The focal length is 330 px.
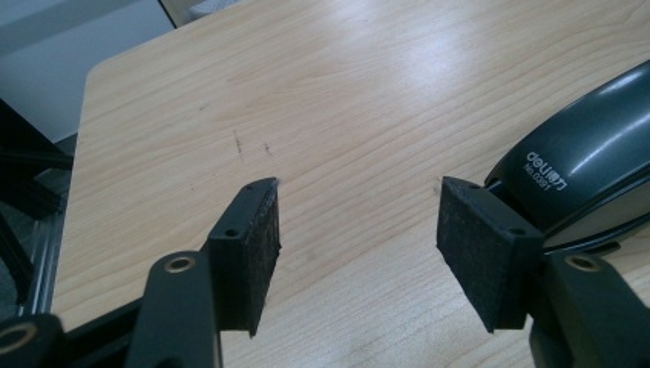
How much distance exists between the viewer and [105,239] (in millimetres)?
238

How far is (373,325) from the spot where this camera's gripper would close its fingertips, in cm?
8.0

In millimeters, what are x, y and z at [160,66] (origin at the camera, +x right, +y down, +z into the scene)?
(-191, -135, 382)

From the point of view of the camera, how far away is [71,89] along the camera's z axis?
1.21m

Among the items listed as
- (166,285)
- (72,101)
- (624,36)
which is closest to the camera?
(166,285)

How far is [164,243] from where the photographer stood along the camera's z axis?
223 millimetres

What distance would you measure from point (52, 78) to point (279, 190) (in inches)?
53.98

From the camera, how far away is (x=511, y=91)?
0.23 m

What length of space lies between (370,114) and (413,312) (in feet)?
0.49

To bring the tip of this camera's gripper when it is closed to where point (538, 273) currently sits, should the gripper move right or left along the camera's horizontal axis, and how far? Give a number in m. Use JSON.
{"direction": "right", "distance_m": 0.035}

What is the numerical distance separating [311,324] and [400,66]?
216mm

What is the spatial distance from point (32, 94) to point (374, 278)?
1497mm

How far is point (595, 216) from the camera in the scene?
134 millimetres

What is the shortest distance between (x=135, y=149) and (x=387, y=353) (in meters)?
0.27

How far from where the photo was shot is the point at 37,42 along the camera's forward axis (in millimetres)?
1080

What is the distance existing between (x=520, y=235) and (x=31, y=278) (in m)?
1.38

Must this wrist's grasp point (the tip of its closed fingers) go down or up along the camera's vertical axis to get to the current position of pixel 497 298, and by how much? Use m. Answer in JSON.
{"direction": "down", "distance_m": 0.018}

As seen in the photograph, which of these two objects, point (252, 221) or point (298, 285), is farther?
point (298, 285)

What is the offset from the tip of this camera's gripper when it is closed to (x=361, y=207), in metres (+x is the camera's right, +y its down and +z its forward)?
(0.012, 0.007, 0.092)

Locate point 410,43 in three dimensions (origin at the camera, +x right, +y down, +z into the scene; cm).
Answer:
(7.6, -12.6, 29.9)

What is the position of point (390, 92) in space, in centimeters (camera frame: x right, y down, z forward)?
(5.1, -7.2, 26.4)

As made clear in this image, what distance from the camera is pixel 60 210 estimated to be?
1197 millimetres

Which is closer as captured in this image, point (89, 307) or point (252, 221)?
point (252, 221)

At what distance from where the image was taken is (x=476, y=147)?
213 mm

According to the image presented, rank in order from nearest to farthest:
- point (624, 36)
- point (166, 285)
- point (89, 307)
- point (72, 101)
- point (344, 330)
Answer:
point (166, 285) < point (344, 330) < point (89, 307) < point (624, 36) < point (72, 101)

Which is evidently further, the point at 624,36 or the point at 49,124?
the point at 49,124

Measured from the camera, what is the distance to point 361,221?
0.654 feet
